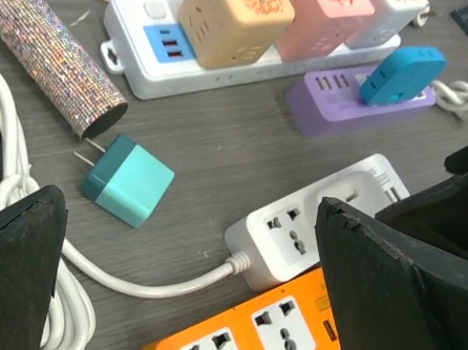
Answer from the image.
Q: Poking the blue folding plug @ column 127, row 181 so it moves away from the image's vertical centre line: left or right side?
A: right
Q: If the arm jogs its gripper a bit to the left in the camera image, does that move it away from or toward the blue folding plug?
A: toward
